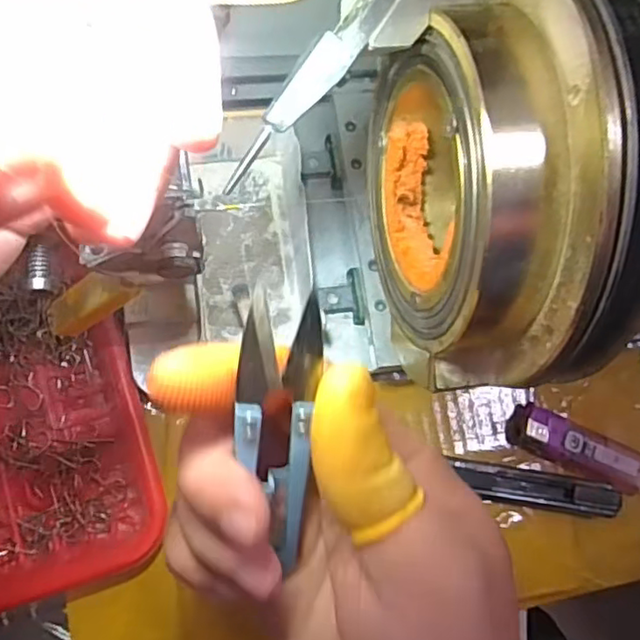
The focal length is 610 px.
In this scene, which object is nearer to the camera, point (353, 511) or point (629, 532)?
point (353, 511)

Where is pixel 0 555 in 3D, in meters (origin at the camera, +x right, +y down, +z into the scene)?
(-0.147, 0.108, 0.269)

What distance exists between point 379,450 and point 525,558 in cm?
20.4

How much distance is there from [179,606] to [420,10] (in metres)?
0.259

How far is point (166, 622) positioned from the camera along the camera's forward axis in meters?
0.273

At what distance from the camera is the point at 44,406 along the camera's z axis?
0.939ft

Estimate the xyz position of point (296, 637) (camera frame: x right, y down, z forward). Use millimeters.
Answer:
(-7, 102, 188)

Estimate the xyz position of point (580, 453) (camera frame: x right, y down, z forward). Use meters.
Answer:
(0.137, 0.070, 0.319)

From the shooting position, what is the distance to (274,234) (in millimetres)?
309

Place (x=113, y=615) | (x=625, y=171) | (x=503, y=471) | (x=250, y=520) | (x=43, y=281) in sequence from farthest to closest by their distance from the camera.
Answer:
(x=503, y=471) > (x=113, y=615) > (x=43, y=281) > (x=250, y=520) > (x=625, y=171)

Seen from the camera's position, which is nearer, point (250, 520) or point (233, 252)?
point (250, 520)

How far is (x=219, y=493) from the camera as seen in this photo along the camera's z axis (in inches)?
6.24

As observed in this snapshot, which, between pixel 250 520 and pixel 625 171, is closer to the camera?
pixel 625 171

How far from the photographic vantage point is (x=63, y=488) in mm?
279

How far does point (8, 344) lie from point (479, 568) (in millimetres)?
240

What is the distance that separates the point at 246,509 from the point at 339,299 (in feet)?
0.519

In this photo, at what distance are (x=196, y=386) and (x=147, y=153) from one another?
0.057 metres

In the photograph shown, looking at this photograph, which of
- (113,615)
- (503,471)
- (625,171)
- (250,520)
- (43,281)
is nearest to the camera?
(625,171)

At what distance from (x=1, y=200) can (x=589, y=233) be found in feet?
0.394

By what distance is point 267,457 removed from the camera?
0.176 metres

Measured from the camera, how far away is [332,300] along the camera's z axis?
0.303m

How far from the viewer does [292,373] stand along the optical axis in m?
0.157

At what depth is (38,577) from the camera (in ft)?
0.870
